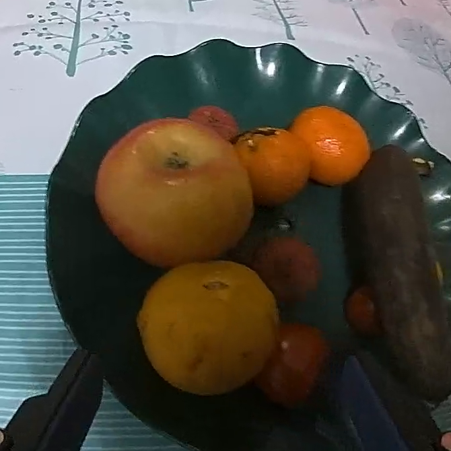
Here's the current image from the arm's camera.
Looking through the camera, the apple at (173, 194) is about fifteen centimetres away.
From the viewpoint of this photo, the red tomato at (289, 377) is seventeen centimetres away.
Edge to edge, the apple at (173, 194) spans six centimetres.
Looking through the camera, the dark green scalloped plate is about eighteen centimetres away.
